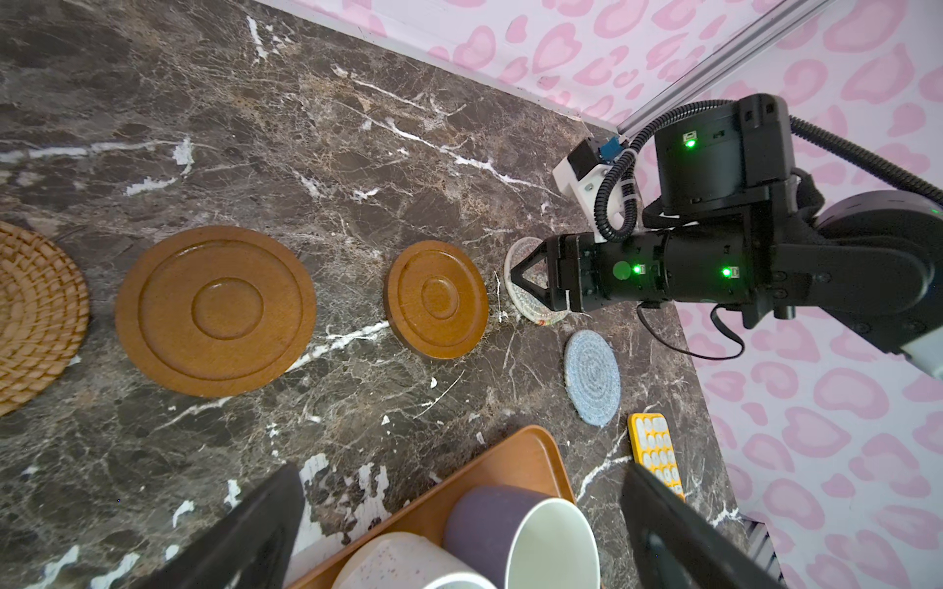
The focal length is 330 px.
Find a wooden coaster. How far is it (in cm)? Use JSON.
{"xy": [214, 307], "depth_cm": 22.0}
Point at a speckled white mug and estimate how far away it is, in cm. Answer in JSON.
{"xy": [398, 561], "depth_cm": 19.0}
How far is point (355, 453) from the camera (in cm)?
25.1
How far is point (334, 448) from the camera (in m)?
0.244
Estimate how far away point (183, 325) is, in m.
0.208
